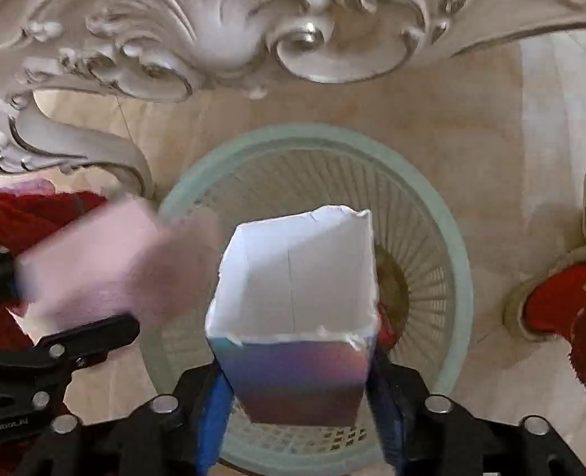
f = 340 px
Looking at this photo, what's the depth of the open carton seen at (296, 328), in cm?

Roughly 7.9 cm

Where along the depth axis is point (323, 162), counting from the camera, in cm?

Roughly 25.1 cm

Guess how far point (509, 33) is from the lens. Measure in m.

Roughly 0.114 m

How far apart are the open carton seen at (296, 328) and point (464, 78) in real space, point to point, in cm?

Roughly 49.5 cm

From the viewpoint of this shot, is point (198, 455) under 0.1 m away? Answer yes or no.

Yes

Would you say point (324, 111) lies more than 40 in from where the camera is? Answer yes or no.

No

